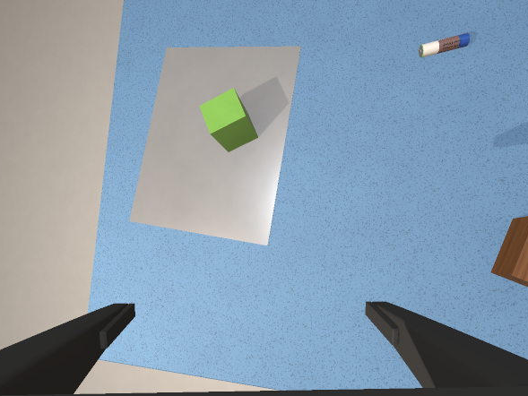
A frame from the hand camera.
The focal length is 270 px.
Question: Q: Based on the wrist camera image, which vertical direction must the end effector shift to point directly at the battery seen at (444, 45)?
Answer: Up

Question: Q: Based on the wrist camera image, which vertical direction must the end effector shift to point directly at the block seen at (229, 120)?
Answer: Up

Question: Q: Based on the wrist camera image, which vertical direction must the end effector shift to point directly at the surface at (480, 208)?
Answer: Up

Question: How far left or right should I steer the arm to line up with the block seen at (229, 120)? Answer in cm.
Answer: Left 2.6 cm

